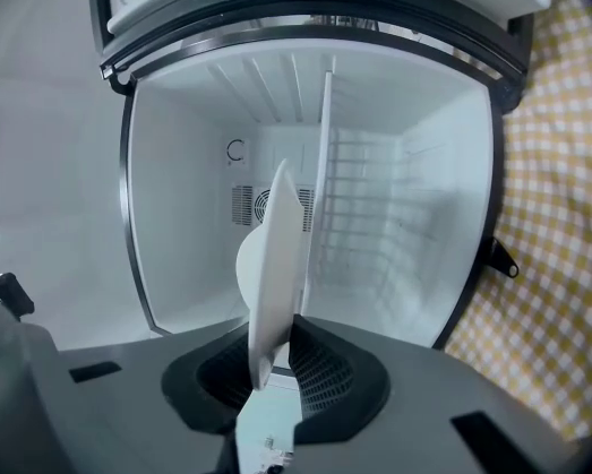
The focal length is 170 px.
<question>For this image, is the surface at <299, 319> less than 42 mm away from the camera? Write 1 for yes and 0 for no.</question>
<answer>0</answer>
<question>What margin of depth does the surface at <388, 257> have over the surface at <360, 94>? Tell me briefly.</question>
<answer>Just about 158 mm.</answer>
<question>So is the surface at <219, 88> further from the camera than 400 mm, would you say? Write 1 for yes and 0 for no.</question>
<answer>0</answer>
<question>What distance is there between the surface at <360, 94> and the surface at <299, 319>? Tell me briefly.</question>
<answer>Looks like 258 mm.</answer>
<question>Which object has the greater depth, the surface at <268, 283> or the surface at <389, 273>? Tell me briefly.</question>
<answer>My answer is the surface at <389, 273>.</answer>
